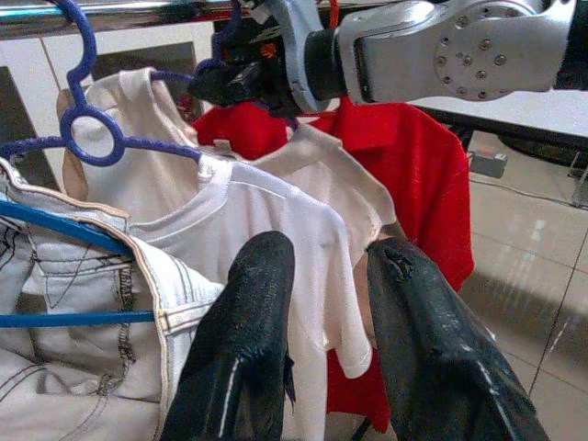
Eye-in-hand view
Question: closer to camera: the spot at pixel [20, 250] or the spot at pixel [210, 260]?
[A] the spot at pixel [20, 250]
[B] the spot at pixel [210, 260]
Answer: [A] the spot at pixel [20, 250]

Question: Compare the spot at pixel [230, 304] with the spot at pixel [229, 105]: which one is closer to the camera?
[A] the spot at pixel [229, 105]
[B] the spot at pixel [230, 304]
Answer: [B] the spot at pixel [230, 304]

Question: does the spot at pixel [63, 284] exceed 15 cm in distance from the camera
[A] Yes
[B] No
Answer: [A] Yes

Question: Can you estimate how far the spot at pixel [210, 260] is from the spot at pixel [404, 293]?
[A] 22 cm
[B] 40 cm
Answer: [A] 22 cm

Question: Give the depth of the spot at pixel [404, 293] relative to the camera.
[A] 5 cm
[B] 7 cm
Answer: [B] 7 cm

